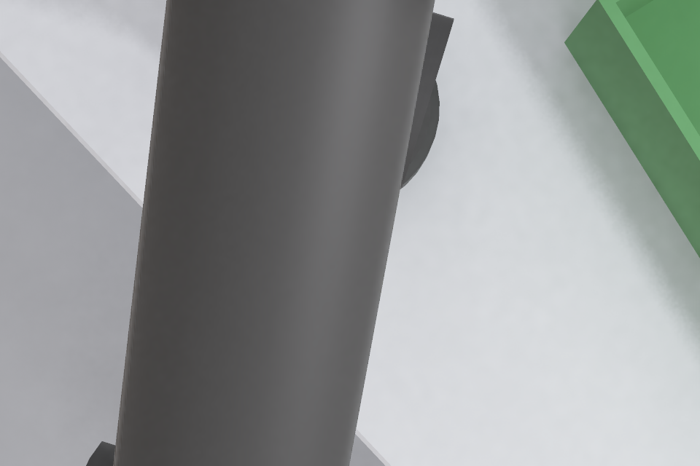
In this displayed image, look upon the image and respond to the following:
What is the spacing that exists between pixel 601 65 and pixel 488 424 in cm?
16.9

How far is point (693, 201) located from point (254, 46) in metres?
0.486

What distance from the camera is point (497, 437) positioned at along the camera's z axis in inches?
34.37

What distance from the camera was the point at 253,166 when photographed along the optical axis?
0.370 m

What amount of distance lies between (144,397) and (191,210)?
0.160ft

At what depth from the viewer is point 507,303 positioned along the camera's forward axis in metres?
0.876

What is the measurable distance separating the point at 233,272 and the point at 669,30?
0.534m

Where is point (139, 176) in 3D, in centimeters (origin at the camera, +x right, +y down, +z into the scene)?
(-9.5, -2.6, 87.8)

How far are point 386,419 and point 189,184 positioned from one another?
506mm

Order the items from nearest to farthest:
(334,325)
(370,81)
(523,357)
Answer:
(370,81)
(334,325)
(523,357)

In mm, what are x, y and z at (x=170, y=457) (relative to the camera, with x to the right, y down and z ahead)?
(-38, 47, 406)

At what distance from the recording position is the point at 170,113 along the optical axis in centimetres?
37.9

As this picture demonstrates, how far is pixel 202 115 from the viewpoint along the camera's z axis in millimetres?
371

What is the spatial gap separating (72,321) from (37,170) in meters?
0.134

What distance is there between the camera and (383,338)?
875mm

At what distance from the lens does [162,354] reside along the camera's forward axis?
0.398m

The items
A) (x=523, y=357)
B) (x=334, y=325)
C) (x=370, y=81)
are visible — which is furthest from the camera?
(x=523, y=357)

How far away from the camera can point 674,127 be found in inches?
30.16

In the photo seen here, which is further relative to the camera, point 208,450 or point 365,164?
point 208,450

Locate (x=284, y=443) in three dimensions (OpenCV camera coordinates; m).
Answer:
(-0.014, 0.044, 0.402)

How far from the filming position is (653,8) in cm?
87.9

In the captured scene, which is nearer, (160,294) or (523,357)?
(160,294)
